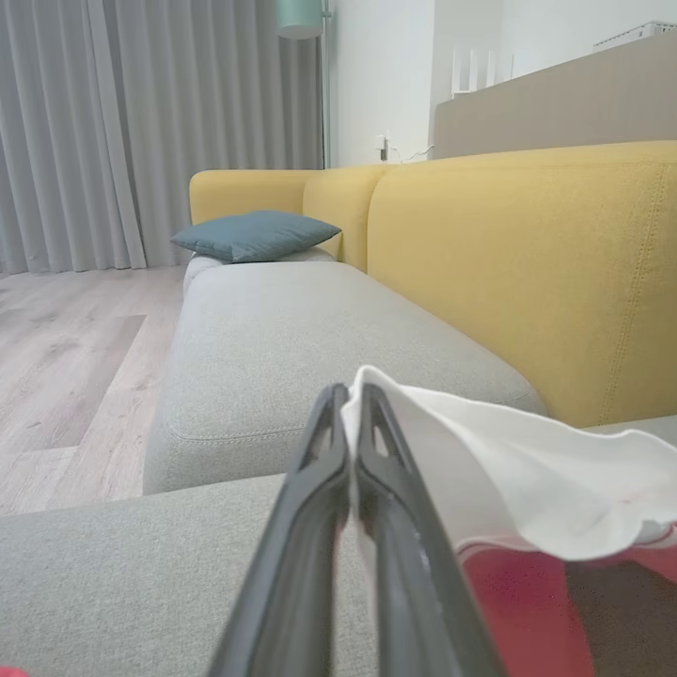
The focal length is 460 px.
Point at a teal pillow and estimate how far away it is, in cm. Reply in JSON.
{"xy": [256, 234], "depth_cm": 162.5}
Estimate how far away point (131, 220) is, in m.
3.290
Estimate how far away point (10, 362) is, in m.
1.650
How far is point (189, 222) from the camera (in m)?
3.391
